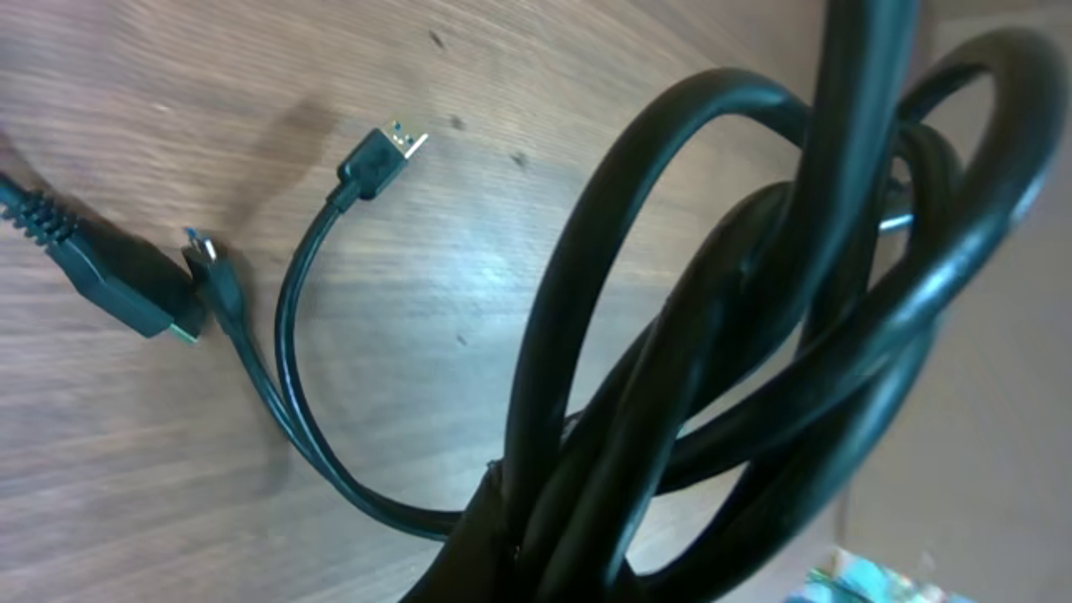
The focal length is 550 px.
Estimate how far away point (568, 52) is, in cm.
26.4
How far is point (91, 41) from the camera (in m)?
0.142
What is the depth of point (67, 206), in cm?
14.3
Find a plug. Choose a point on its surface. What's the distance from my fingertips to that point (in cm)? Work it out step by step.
Where the fingertips would meet: at (531, 495), depth ≈ 9.5 cm
Plug: at (124, 275), depth ≈ 14.4 cm
Forward = object depth - fingertip depth = 14.4 - 9.5 = 4.9 cm
Right of the fingertips ≈ -11.0 cm
Down from the fingertips ≈ -4.1 cm
Total distance = sqrt(forward^2 + right^2 + down^2) = sqrt(4.9^2 + (-11.0)^2 + (-4.1)^2) = 12.7 cm
